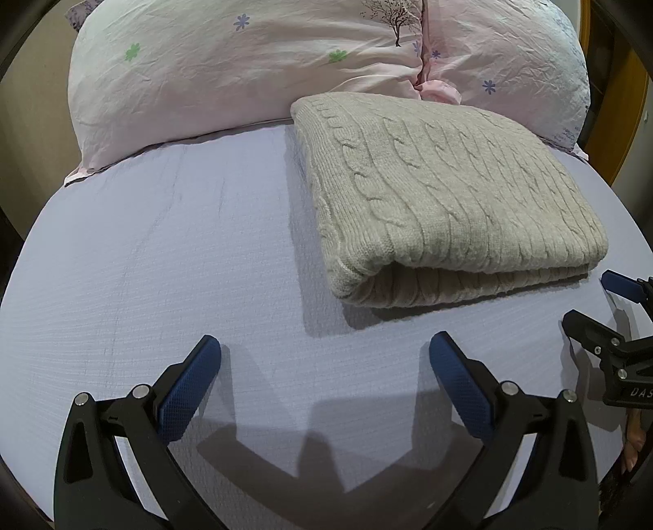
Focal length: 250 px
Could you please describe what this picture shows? A folded cream cable-knit item lies on a pale lavender sheet in front of light patterned pillows, with black gripper jaws with blue pads reaching in from the bottom and right.
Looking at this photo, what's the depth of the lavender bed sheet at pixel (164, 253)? The lavender bed sheet at pixel (164, 253) sits about 0.152 m away.
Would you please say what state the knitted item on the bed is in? Neatly folded
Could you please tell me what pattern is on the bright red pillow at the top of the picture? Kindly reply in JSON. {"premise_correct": false, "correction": "The pillow is not bright red; it is a pale pinkish white.", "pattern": "small flowers or leaf shapes and a bare tree"}
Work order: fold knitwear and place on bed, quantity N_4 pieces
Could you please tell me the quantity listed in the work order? N_4 pieces
